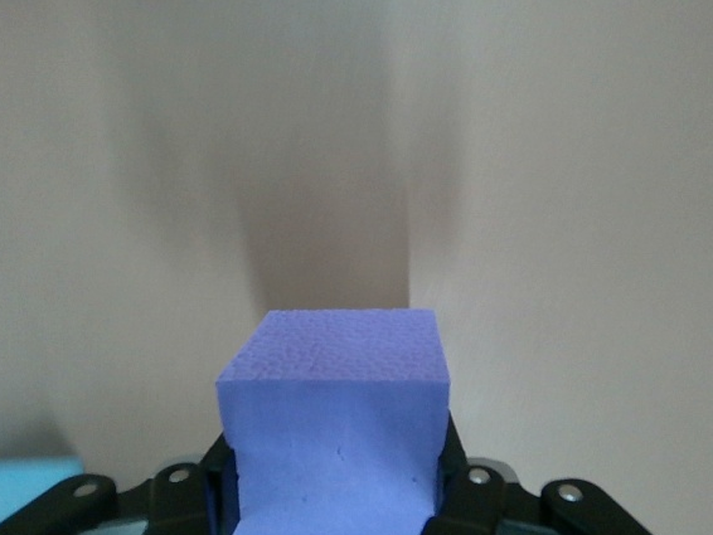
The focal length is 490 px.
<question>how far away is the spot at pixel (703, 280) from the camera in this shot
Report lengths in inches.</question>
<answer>8.5in.</answer>
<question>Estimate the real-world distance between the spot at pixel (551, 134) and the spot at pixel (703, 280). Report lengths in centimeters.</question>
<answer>9.9cm.</answer>
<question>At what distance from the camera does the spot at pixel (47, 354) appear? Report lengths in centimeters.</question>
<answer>23.1cm.</answer>
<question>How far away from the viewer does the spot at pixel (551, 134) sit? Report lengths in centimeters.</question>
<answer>20.3cm.</answer>
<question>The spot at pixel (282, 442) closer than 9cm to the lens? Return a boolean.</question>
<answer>False</answer>
